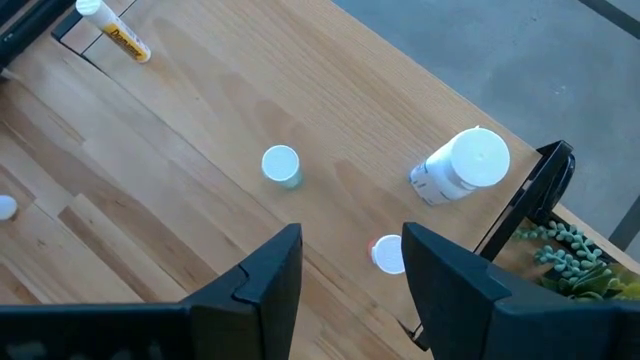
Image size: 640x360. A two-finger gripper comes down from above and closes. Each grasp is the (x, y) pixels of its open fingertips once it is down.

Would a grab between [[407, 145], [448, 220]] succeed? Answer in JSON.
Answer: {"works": false, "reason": "slips"}

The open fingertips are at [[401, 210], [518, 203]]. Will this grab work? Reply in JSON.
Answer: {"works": false, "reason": "slips"}

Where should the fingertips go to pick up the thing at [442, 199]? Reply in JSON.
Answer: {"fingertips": [[438, 130], [478, 206]]}

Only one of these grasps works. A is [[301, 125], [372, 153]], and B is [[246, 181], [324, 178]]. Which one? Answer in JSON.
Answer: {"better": "B", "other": "misses"}

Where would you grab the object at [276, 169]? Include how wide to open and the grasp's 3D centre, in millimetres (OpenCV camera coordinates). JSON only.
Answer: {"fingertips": [[260, 188], [310, 155]], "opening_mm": 47, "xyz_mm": [-33, -7, 259]}

